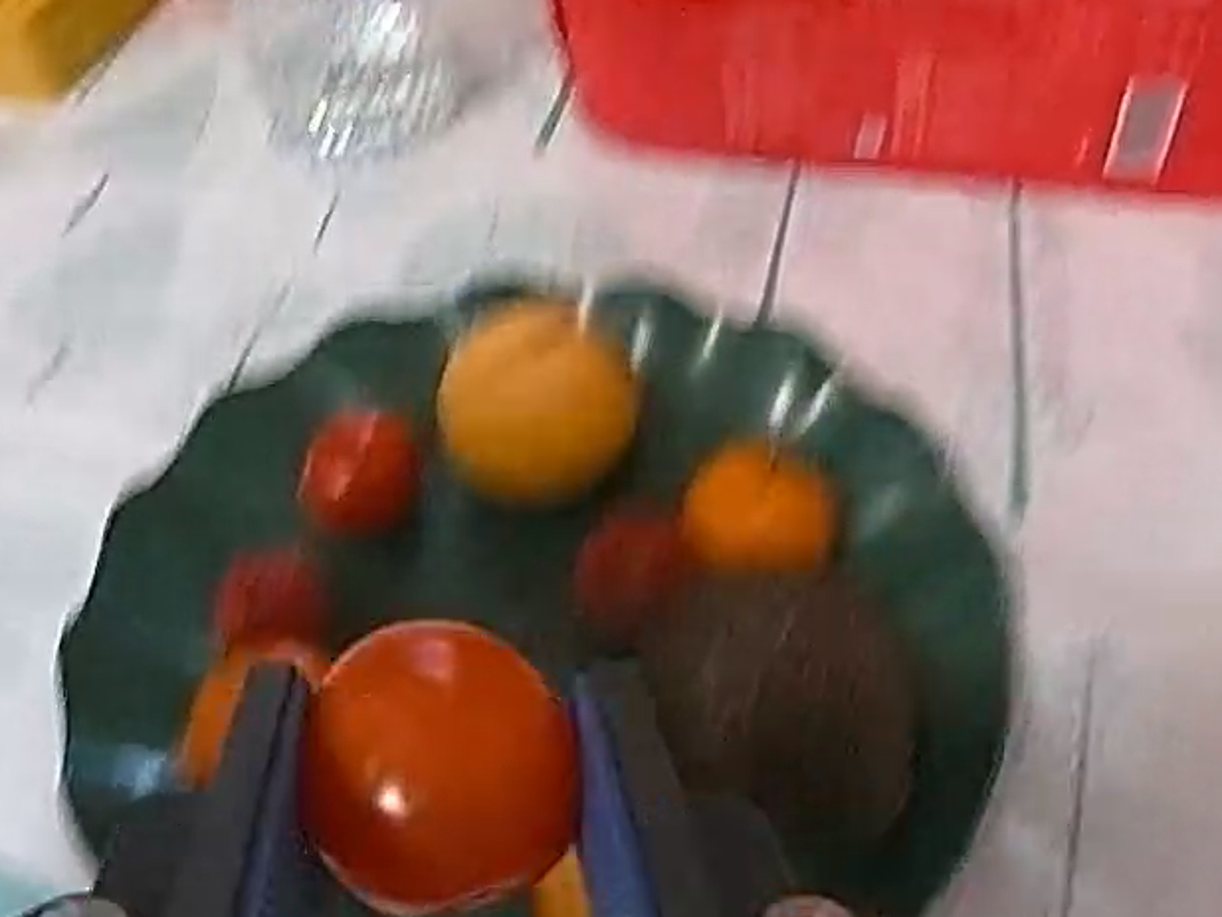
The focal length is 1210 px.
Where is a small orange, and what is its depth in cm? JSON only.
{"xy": [755, 508], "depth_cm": 29.3}
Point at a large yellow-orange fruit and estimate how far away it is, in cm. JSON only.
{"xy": [537, 399], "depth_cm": 31.1}
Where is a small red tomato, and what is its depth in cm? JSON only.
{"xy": [359, 472], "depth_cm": 33.2}
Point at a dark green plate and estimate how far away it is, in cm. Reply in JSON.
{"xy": [949, 583], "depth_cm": 28.1}
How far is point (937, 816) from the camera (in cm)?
24.3
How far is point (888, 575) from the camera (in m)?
0.293
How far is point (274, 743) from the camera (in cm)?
10.1
